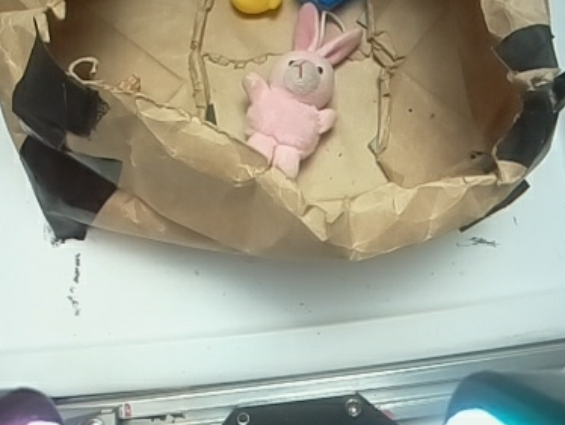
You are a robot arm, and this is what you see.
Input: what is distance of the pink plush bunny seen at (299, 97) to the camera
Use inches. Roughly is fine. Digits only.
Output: 11
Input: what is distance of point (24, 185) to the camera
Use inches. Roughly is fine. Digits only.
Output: 11
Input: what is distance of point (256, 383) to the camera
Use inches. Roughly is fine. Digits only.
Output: 11
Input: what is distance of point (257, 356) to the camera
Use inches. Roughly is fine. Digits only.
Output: 11
